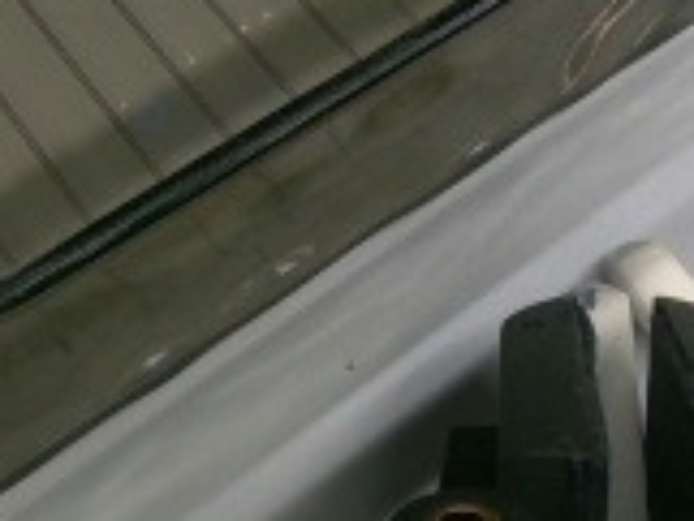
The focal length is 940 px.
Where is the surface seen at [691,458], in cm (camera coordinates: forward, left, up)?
(7.5, -2.9, -1.7)

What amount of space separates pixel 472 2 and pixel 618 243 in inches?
1.59

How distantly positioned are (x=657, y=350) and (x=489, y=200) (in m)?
0.04

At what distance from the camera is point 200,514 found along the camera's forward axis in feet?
0.38

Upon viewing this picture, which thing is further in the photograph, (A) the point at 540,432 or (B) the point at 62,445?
(B) the point at 62,445

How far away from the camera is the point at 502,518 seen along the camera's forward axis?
2.64 inches

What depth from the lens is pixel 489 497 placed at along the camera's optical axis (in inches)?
2.73

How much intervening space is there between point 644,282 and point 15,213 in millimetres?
83

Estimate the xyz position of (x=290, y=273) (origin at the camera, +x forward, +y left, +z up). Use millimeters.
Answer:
(121, 6, -2)

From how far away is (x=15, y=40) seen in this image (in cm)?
14.7

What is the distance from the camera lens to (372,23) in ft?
0.46

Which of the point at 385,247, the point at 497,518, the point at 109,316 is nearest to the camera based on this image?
the point at 497,518

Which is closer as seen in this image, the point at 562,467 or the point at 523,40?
the point at 562,467

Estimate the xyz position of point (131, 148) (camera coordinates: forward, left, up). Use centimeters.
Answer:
(13.6, 2.8, 1.5)

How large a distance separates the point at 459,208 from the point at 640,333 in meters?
0.04

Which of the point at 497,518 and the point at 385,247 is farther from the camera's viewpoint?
the point at 385,247

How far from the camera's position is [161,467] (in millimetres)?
120

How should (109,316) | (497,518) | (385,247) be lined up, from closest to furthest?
1. (497,518)
2. (109,316)
3. (385,247)

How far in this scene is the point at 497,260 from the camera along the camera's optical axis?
124 mm

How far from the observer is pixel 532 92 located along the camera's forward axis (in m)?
0.12

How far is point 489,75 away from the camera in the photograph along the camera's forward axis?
111 millimetres

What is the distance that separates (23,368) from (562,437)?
56mm

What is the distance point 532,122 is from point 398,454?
4.9 centimetres
